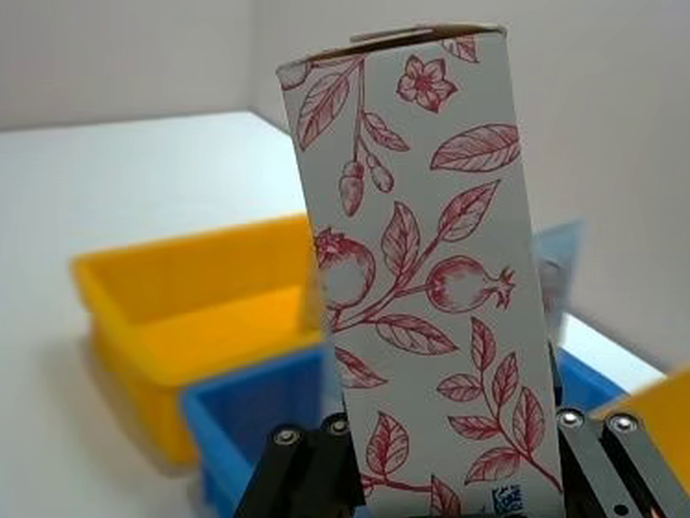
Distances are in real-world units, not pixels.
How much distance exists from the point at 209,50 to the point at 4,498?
0.749 m

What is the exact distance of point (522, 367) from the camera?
133 mm

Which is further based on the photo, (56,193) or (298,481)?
(56,193)

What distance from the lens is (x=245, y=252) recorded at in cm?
60.5

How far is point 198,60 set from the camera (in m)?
1.044

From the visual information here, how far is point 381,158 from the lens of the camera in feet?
0.420

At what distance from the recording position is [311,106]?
0.420ft

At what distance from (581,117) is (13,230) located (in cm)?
53.6

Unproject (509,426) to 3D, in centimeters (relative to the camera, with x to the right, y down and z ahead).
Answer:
(3.1, 3.2, 13.4)

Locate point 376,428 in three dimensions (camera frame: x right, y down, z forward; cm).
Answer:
(0.6, 3.2, 13.5)

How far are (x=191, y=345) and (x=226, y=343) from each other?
26 millimetres

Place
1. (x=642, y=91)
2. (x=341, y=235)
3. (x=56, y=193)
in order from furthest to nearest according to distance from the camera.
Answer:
(x=56, y=193) > (x=642, y=91) > (x=341, y=235)

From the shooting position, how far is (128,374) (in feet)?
1.603

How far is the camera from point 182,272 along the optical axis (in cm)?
58.0

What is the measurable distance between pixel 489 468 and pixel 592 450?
23 mm

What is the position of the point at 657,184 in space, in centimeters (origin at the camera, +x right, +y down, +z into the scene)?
(25.5, -6.2, 57.1)

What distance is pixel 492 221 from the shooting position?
0.423 feet

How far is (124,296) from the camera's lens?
56.1 cm

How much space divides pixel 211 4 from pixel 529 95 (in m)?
0.531

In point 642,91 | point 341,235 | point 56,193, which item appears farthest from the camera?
point 56,193

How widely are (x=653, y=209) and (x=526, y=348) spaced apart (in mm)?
503

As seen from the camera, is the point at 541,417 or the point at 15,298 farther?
the point at 15,298

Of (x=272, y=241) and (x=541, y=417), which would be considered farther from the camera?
(x=272, y=241)
